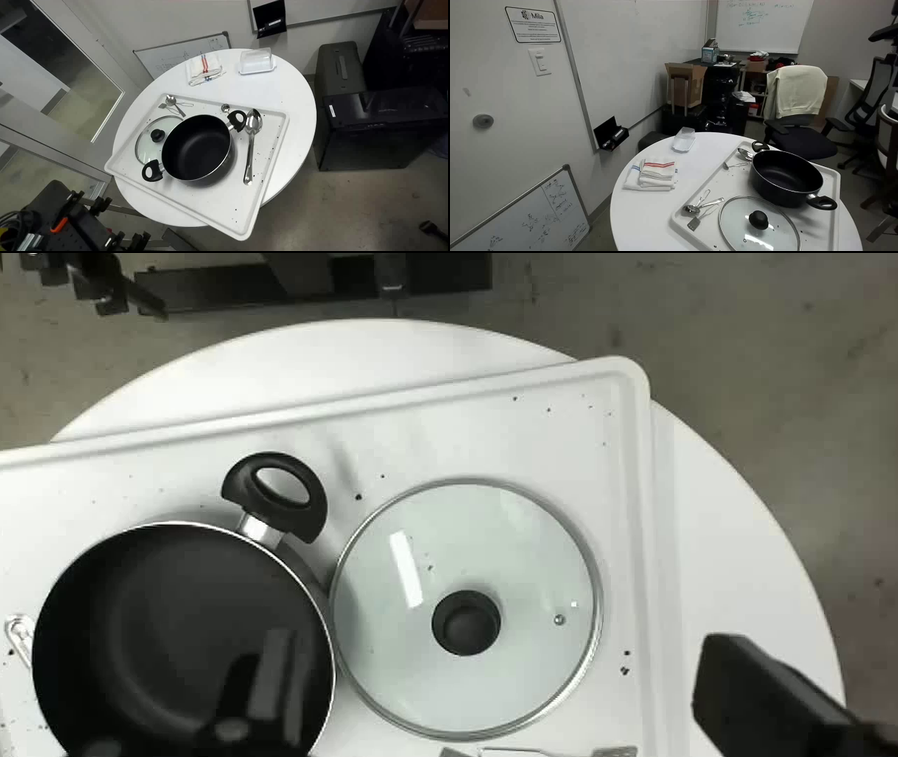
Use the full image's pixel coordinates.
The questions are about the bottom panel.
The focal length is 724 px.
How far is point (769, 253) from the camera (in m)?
1.246
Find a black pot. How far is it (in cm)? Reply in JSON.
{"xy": [160, 614], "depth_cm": 68.3}
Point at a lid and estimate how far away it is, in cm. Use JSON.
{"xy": [466, 621], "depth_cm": 63.0}
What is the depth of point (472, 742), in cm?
69.4
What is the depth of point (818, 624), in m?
0.640
